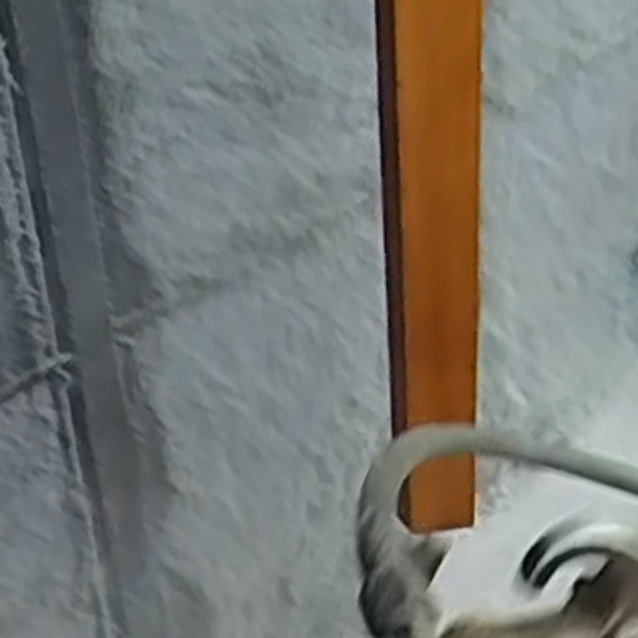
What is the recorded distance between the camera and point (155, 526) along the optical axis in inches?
81.75

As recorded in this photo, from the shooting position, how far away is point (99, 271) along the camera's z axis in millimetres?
1792

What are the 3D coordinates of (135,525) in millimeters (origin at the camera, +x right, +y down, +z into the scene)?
(-322, 361, 2040)

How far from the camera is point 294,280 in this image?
212.0cm

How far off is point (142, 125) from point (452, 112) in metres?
1.208

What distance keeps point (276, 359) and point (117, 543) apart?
0.442 m

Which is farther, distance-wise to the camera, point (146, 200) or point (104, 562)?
point (104, 562)

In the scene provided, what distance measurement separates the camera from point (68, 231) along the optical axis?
171.6 centimetres

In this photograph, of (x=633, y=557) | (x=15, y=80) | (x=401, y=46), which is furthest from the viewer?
(x=15, y=80)

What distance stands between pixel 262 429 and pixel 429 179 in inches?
63.48

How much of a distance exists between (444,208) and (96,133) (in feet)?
3.726

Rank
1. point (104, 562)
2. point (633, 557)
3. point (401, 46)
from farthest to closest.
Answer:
point (104, 562) → point (401, 46) → point (633, 557)

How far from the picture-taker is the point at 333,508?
244.4 cm

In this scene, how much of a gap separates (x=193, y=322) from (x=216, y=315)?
0.053m

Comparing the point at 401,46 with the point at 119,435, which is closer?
the point at 401,46

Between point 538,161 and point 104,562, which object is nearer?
point 104,562

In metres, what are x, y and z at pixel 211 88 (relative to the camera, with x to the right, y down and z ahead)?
(-0.172, -0.370, 1.855)

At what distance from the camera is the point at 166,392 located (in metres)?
2.003

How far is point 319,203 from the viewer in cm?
212.2

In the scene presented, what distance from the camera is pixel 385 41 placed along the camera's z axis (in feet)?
2.008

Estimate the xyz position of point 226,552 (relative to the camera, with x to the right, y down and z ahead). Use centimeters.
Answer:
(-17.7, 44.4, 222.5)

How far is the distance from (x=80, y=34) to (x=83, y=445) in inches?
26.45

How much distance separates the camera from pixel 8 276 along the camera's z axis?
1656 mm
